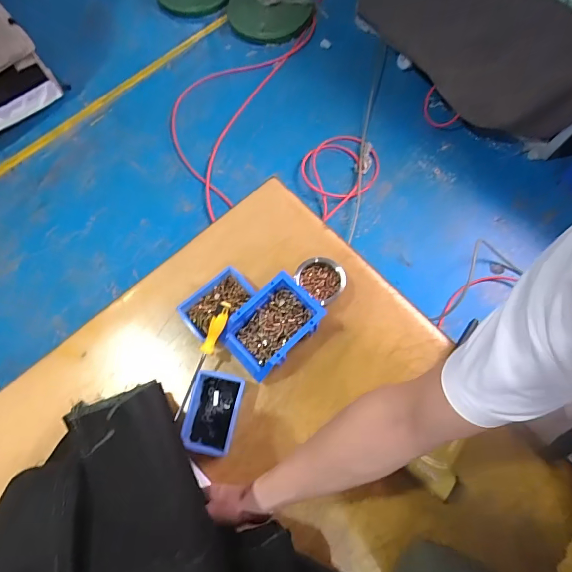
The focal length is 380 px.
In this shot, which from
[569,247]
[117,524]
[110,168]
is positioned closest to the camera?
[569,247]

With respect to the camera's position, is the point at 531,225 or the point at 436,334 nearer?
the point at 436,334

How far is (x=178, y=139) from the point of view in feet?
6.300

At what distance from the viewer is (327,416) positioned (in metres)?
0.760

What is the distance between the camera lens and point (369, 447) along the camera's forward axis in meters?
0.439

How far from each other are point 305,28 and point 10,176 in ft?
5.281

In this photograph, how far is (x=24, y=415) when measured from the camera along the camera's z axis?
2.508 feet

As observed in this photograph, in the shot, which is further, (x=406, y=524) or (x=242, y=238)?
(x=242, y=238)

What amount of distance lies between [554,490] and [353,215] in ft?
3.862

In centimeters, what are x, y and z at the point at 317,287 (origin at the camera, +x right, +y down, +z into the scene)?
(6.4, 0.4, 79.3)

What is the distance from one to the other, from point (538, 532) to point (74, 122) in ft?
7.329

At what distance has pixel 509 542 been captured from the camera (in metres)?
0.658

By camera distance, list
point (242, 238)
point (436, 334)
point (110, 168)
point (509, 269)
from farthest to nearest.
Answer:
point (110, 168), point (509, 269), point (242, 238), point (436, 334)

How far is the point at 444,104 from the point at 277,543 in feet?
6.279

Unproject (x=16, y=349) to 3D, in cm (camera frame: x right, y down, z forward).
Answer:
(-102.3, 24.1, 146.2)

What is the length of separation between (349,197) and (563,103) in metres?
0.851

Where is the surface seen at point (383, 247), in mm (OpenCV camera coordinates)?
(411, -162, 1618)

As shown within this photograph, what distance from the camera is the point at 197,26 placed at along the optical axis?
198.8cm

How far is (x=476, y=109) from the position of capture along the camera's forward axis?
5.743 feet

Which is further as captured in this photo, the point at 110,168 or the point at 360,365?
the point at 110,168

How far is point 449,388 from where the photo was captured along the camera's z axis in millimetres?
357

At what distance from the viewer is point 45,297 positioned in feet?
5.016

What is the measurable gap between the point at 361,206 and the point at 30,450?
1395 mm
